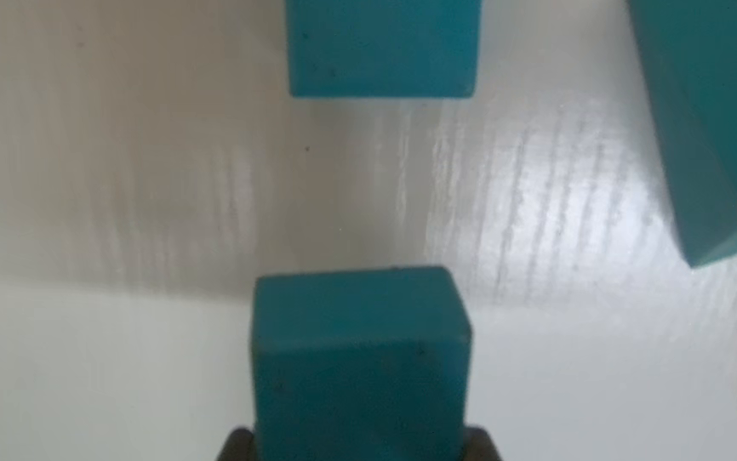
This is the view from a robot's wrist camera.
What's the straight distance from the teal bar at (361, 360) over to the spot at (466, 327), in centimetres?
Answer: The distance is about 1.4 centimetres.
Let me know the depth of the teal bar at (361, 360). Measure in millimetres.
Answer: The depth is 75 millimetres.
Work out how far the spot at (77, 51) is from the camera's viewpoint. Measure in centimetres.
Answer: Somewhere near 9.7 centimetres.
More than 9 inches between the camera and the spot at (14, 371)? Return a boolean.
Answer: False
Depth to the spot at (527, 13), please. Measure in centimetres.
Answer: Its depth is about 9.3 centimetres.
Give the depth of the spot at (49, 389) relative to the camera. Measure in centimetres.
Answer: Roughly 13.4 centimetres.
